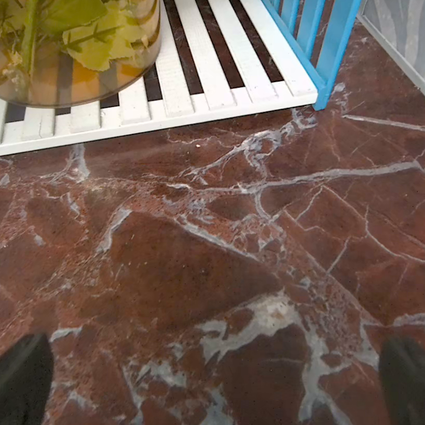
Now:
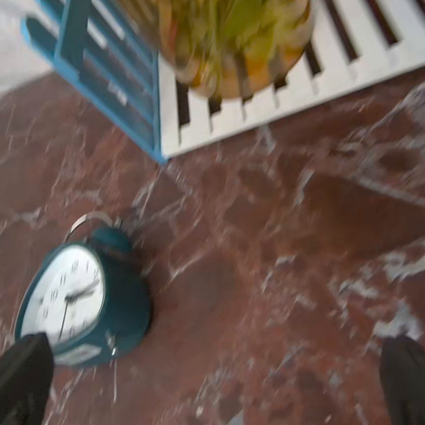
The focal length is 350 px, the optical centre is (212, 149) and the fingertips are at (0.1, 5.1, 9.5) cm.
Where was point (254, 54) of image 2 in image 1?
[84, 60]
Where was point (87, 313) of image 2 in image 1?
out of view
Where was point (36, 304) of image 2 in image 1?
out of view
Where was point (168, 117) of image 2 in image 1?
out of view
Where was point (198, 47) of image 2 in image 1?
[10, 35]
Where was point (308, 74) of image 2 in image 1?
[145, 97]
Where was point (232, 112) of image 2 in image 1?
[38, 122]
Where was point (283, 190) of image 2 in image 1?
[85, 232]
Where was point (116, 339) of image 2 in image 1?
out of view
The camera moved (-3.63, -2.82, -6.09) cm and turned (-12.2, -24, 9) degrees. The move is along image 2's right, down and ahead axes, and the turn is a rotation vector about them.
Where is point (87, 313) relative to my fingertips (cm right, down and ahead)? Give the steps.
In image 1: out of view, so can't triangulate
Estimated depth ≈ 25.1 cm
Right of the camera ≈ -8.9 cm
Down from the camera ≈ 11.0 cm
Offset = (right, down, depth) - fingertips = (-8.9, 11.0, 25.1) - (0.1, 5.1, 9.5) = (-9.0, 5.9, 15.6) cm
Between the fingers? no
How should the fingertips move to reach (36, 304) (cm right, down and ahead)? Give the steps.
In image 1: out of view, so can't triangulate
Estimated depth ≈ 27.0 cm
Right of the camera ≈ -13.6 cm
Down from the camera ≈ 11.2 cm
Offset = (right, down, depth) - fingertips = (-13.6, 11.2, 27.0) - (0.1, 5.1, 9.5) = (-13.7, 6.1, 17.5) cm
Between the fingers? no
